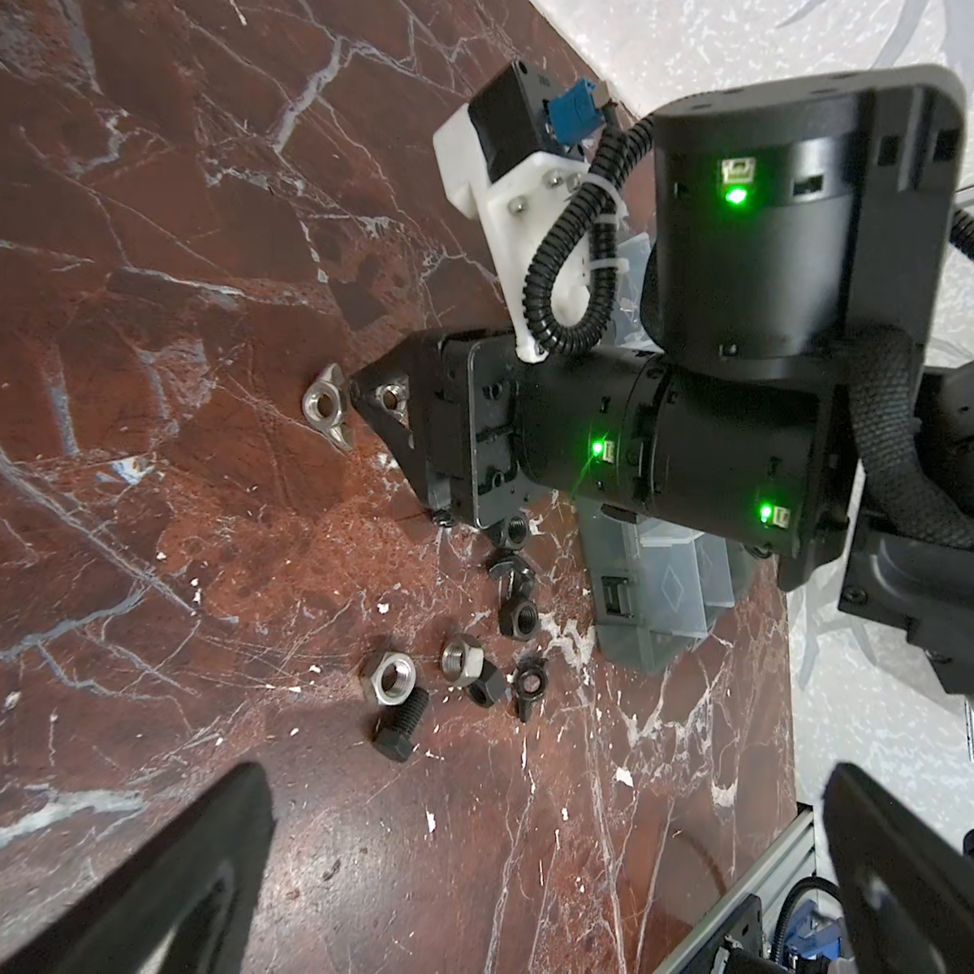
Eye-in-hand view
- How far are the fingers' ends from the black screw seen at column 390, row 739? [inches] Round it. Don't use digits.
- Eight inches.
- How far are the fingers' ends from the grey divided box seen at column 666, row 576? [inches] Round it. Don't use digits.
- Fourteen inches.
